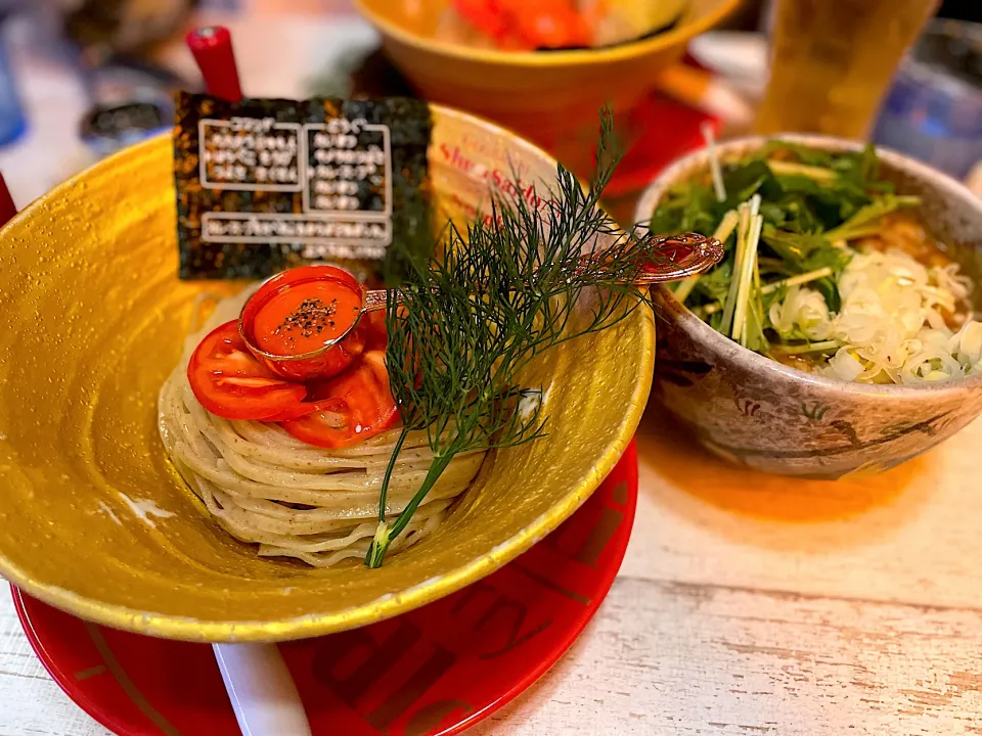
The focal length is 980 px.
What's the depth to point (332, 281)?
0.353 meters.
How far from the camera would you say point (385, 503) is?
0.323 meters.
Depth estimate for the dill sprig, please.
0.320 meters.
